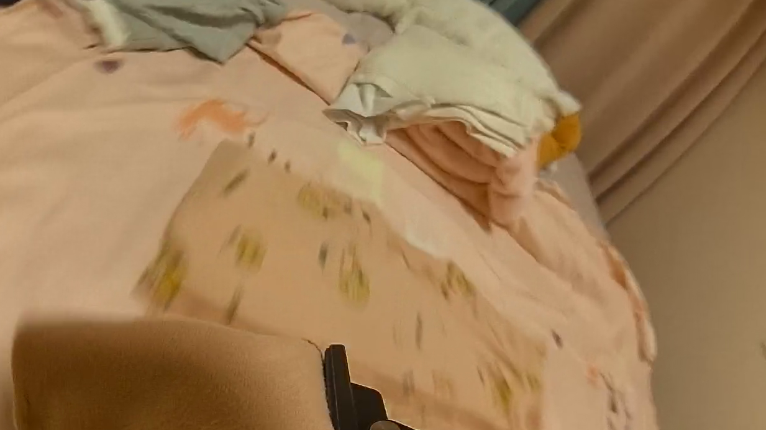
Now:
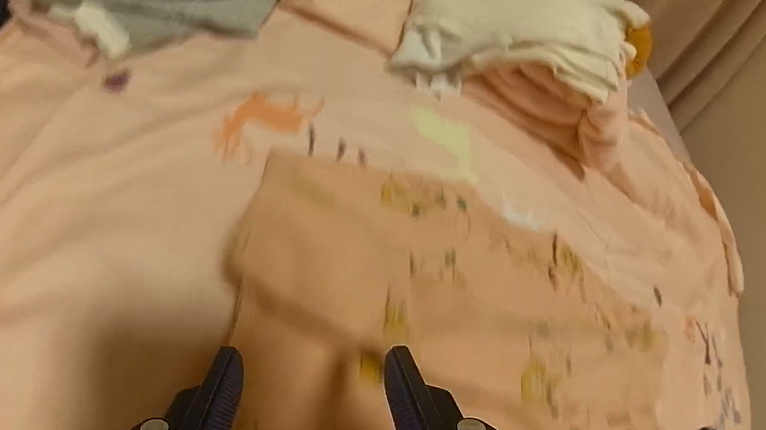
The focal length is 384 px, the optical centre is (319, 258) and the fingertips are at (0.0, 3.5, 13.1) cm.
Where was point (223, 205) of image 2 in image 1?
[172, 170]
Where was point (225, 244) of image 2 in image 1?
[168, 197]
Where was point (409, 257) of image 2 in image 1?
[314, 244]
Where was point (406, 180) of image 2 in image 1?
[321, 190]
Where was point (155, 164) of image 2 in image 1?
[126, 128]
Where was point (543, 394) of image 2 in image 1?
[428, 391]
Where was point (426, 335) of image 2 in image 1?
[320, 307]
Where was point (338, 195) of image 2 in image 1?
[264, 186]
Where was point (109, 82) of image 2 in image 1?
[103, 63]
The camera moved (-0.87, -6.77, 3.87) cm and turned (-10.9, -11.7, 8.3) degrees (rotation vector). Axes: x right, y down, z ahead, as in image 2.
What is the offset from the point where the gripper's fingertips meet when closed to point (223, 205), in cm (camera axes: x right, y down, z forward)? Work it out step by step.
Match in image 1: (172, 170)
Lens distortion: small
Corrected for the turn = (172, 170) rotated by (10.9, 11.7, -8.3) degrees = (235, 114)
Parallax in y = 114 - 205 = -91 px
Pixels from centre = 114 - 258 = -144 px
Depth = (focal length * move down - pixels from centre * move ahead) / parallax = (384 * (-6.77) - (-144) * 3.87) / (-91) = (-2599.68 - (-557.28)) / (-91) = -2042.4 / (-91) = 22.4 cm
Right of the camera = (x - centre x) * depth / focal length = (223 - 319) * 22.4 / 384 = -5.6 cm
Down from the camera = (y - centre y) * depth / focal length = (205 - 258) * 22.4 / 384 = -3.1 cm
From the fingertips = (right, down, depth) - fingertips = (-5.6, -3.1, 22.4) - (0.0, 3.5, 13.1) = (-5.6, -6.6, 9.3) cm
Between the fingers? no
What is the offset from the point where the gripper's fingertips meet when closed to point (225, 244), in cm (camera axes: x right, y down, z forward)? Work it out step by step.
Match in image 1: (168, 197)
Lens distortion: small
Corrected for the turn = (168, 197) rotated by (10.9, 11.7, -8.3) degrees = (236, 142)
Parallax in y = 142 - 244 = -102 px
Pixels from centre = 142 - 258 = -116 px
Depth = (focal length * move down - pixels from centre * move ahead) / parallax = (384 * (-6.77) - (-116) * 3.87) / (-102) = (-2599.68 - (-448.92)) / (-102) = -2150.76 / (-102) = 21.1 cm
Right of the camera = (x - centre x) * depth / focal length = (225 - 319) * 21.1 / 384 = -5.2 cm
Down from the camera = (y - centre y) * depth / focal length = (244 - 258) * 21.1 / 384 = -0.8 cm
From the fingertips = (right, down, depth) - fingertips = (-5.2, -0.8, 21.1) - (0.0, 3.5, 13.1) = (-5.2, -4.3, 8.0) cm
Between the fingers? no
